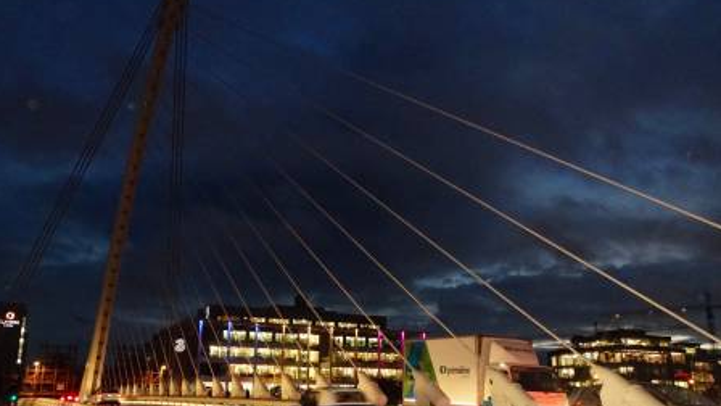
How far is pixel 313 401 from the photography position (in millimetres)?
20224

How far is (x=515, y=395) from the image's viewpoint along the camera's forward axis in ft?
61.4

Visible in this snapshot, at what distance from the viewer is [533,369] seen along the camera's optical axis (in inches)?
1206

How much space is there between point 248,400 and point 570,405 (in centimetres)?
1706

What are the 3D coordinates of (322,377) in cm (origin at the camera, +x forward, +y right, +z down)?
(2841, -149, 684)

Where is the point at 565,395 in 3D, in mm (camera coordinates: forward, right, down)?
(30579, 8507, 7995)

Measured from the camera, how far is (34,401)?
6609cm

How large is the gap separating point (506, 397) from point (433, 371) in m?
13.1

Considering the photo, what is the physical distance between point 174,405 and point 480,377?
3504 cm

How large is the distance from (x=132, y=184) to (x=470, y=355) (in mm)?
34361

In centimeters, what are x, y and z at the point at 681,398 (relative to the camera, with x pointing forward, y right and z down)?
(1980, 857, 523)

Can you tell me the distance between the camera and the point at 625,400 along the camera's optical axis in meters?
15.3

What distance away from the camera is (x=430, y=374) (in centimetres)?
3216

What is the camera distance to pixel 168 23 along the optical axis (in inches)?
1954

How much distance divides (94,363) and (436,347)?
35.0 meters

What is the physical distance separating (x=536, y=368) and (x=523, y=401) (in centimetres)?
1297

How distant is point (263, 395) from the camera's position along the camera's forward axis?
35.6 metres

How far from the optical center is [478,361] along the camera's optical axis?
29.5 metres
